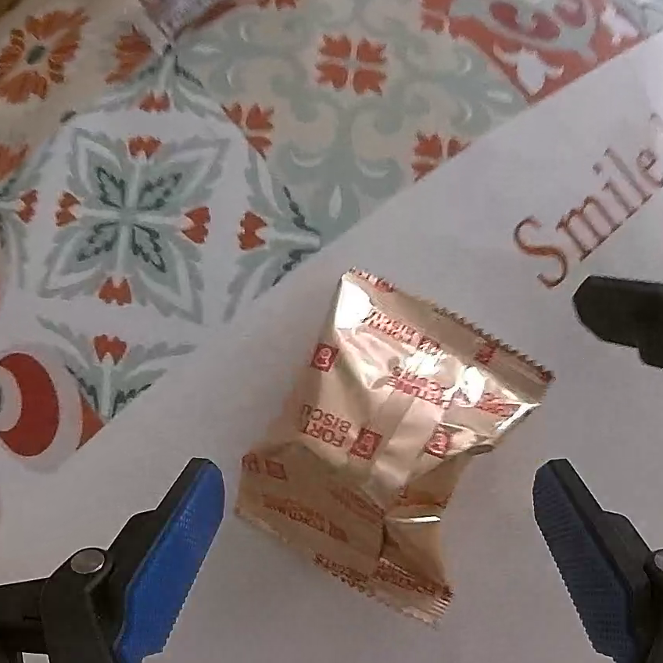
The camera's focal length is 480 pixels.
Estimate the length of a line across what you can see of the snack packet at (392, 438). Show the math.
Real span ≈ 8.3 cm
Edges: (326, 572), (455, 313)
Apparent span = √((455 - 326)² + (572 - 313)²) = 289 px
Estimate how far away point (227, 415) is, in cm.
13.9
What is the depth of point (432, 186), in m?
0.151
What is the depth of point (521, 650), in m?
0.145
